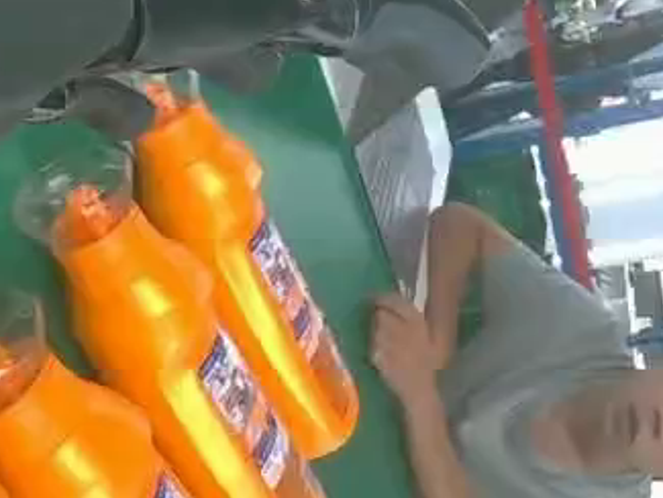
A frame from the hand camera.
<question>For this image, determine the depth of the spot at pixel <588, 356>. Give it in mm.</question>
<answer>1060 mm</answer>
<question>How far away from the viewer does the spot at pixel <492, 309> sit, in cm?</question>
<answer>113.5 cm</answer>
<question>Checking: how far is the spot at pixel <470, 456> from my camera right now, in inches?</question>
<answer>41.0 in</answer>
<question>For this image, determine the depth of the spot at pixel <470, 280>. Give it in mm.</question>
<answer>1176 mm</answer>
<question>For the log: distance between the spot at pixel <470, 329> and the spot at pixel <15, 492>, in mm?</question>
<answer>893 mm</answer>
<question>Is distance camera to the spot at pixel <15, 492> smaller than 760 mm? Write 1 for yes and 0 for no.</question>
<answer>1</answer>
